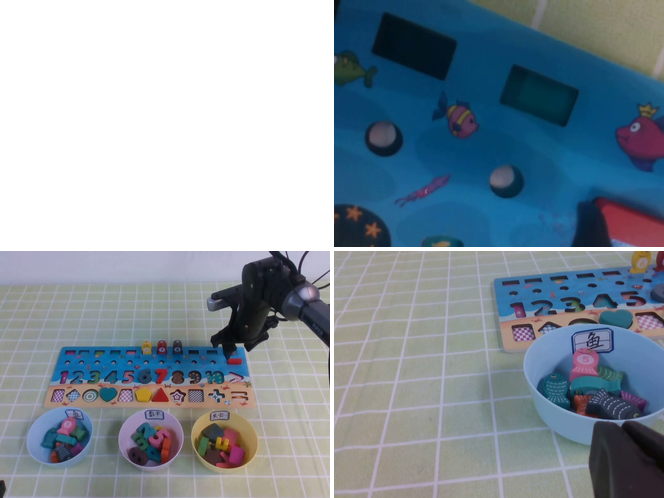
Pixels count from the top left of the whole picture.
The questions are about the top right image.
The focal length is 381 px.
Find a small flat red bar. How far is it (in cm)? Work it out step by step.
Location: (638, 226)
Edges: (629, 244), (641, 212)
Span in the image = sqrt((641 - 629)^2 + (244 - 212)^2) = 34 px
Physical span: about 1.3 cm
Distance = focal length * physical span / span in the image = 381 * 1.3 / 34 = 14.6 cm
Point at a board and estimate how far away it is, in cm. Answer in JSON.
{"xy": [524, 158], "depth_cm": 14.8}
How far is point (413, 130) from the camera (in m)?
0.144
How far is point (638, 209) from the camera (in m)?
0.154
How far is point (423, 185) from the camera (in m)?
0.148
